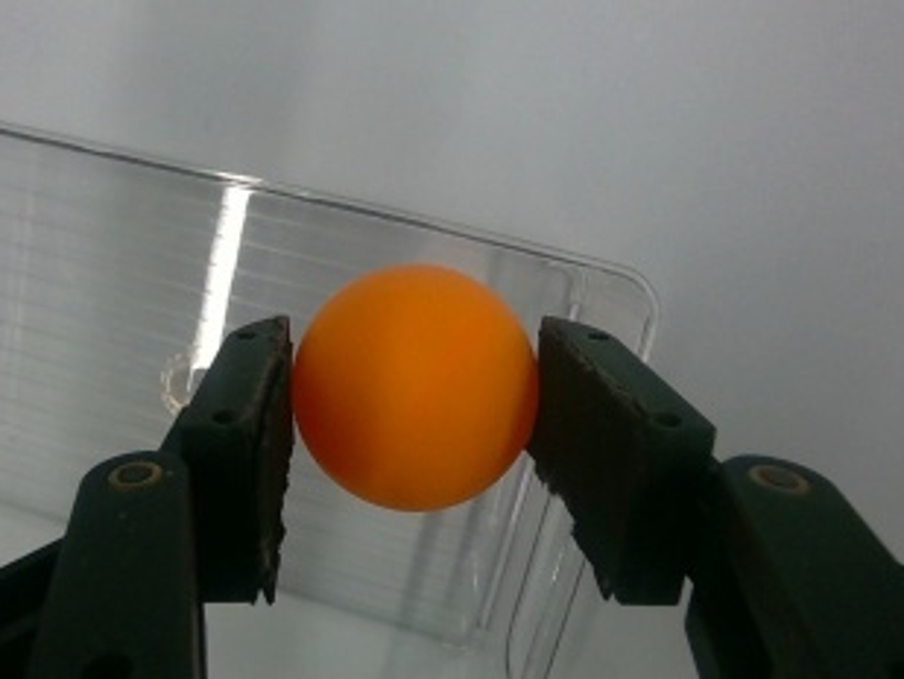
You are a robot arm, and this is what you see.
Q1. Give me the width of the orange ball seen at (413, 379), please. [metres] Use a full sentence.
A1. The width across the orange ball seen at (413, 379) works out to 0.035 metres.

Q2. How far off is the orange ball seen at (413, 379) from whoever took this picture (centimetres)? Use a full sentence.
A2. The orange ball seen at (413, 379) sits 8.3 centimetres from the camera.

